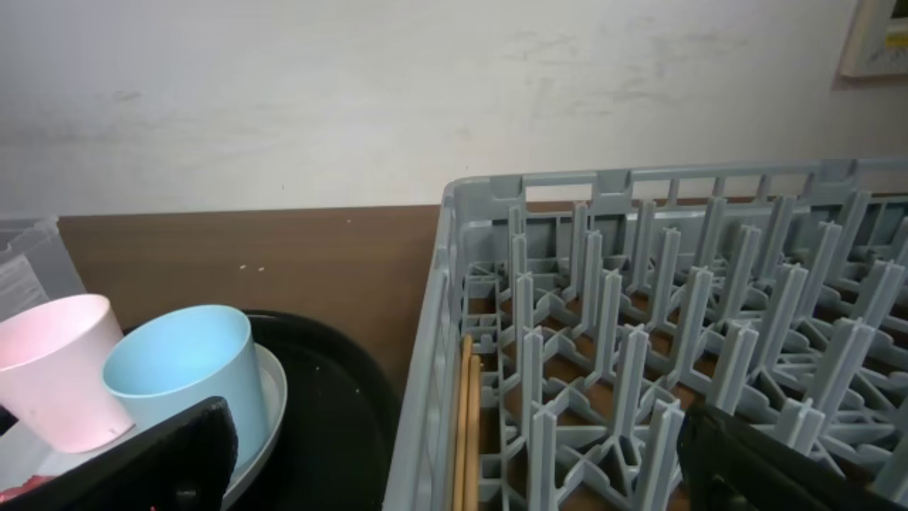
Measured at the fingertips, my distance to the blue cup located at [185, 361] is 10 inches.
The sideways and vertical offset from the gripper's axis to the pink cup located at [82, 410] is 9 inches left and 5 inches down.
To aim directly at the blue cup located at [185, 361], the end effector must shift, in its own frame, down.
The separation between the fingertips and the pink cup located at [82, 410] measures 12 inches.
